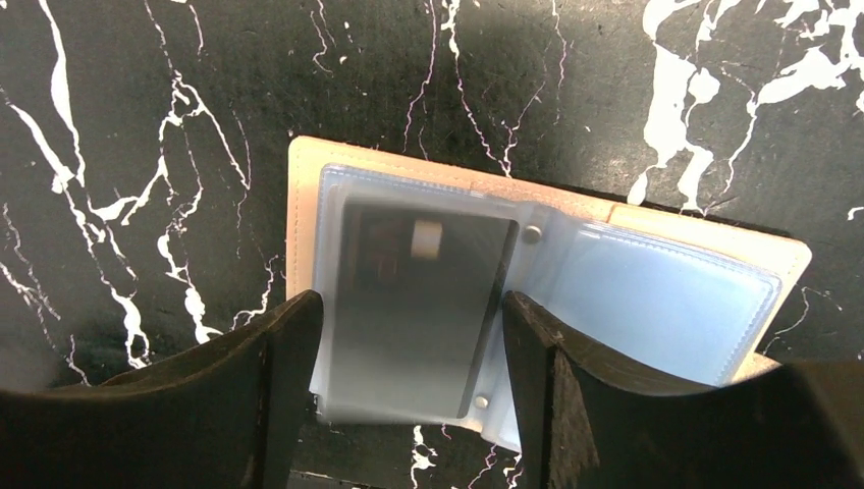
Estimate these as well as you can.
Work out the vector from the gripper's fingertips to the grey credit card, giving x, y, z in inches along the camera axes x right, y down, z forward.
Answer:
(0.2, -0.6, 0.0)
